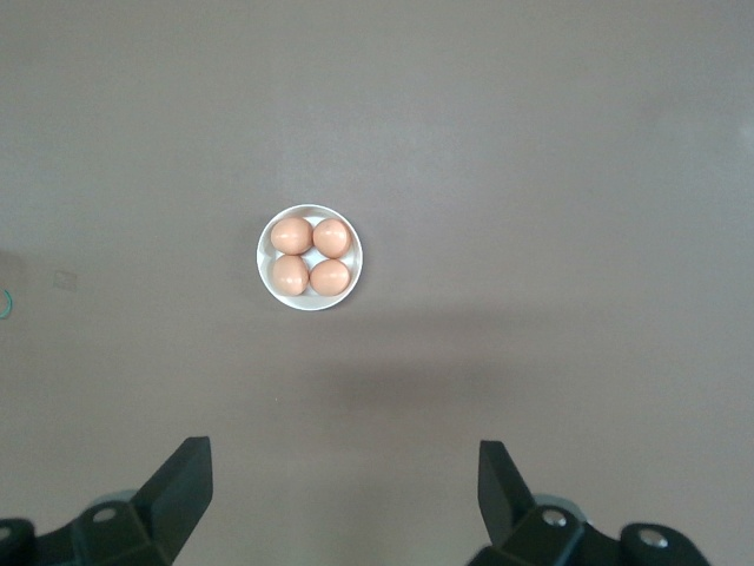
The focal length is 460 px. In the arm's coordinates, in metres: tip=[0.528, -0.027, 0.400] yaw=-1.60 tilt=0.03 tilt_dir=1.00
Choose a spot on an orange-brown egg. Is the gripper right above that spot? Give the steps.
Orange-brown egg: pixel (289, 270)
Going straight down, the gripper lands at: (376, 300)
Gap right in the image ~ -0.097 m
Gap up in the image ~ 0.041 m
Image right, in the arm's axes = (cos(yaw), sin(yaw)) = (cos(-1.60), sin(-1.60)) = (-0.029, -1.000)
Image up, in the arm's axes = (-sin(yaw), cos(yaw)) = (1.000, -0.029)
Move = gap right * image right + gap up * image up = -0.097 * (-0.029, -1.000) + 0.041 * (1.000, -0.029) = (0.044, 0.096) m
Goal = tip + move = (0.528, -0.027) + (0.044, 0.096) = (0.572, 0.069) m
Length of the move = sqrt(0.044**2 + 0.096**2) = 0.106 m
Lined up (within 0.02 m)? 0.106 >= 0.02, so no
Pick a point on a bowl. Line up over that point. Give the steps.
Bowl: pixel (312, 212)
Going straight down, the gripper lands at: (376, 300)
Gap right in the image ~ -0.073 m
Gap up in the image ~ 0.107 m
Image right, in the arm's axes = (cos(yaw), sin(yaw)) = (cos(-1.60), sin(-1.60)) = (-0.029, -1.000)
Image up, in the arm's axes = (-sin(yaw), cos(yaw)) = (1.000, -0.029)
Move = gap right * image right + gap up * image up = -0.073 * (-0.029, -1.000) + 0.107 * (1.000, -0.029) = (0.109, 0.070) m
Goal = tip + move = (0.528, -0.027) + (0.109, 0.070) = (0.637, 0.043) m
Length of the move = sqrt(0.109**2 + 0.070**2) = 0.130 m
Lined up before moving (within 0.02 m)? 0.130 >= 0.02, so no
